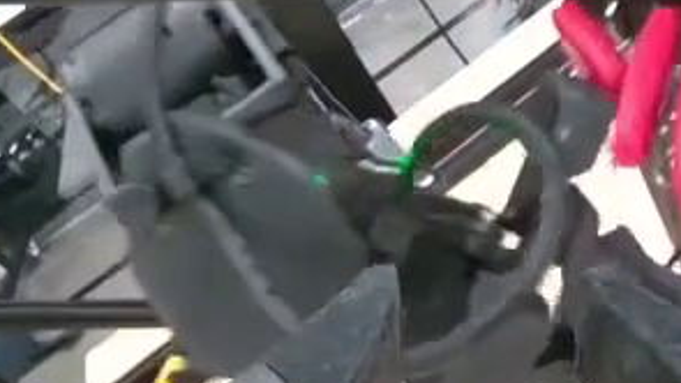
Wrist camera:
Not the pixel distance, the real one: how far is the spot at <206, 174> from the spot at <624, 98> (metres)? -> 0.165 m
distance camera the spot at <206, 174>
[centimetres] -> 22.2 cm
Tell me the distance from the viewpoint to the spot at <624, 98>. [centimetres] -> 28.4 cm
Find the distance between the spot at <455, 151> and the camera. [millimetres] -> 799 mm
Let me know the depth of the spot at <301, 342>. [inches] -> 3.1 in
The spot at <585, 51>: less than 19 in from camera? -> yes
